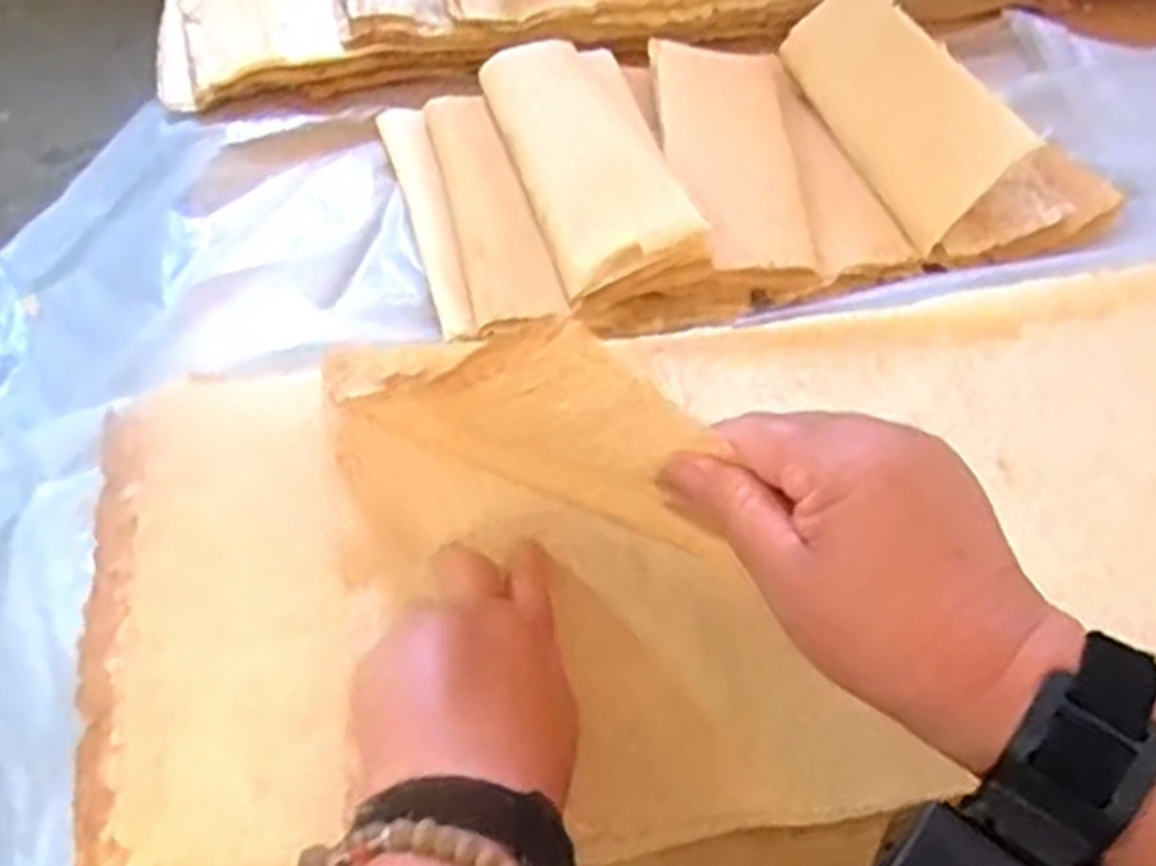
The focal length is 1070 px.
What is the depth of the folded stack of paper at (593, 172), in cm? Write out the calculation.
Opposite edges: (544, 40), (645, 278)
True size ~ 18.6 cm
Apparent size = sqrt((645 - 544)**2 + (278 - 40)**2) = 259 px
Depth = focal length * true size / apparent size = 1070 * 18.6 / 259 = 76.8 cm
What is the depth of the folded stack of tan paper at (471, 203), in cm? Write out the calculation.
Opposite edges: (434, 98), (505, 322)
True size ~ 16.8 cm
Apparent size = sqrt((505 - 434)**2 + (322 - 98)**2) = 235 px
Depth = focal length * true size / apparent size = 1070 * 16.8 / 235 = 76.5 cm
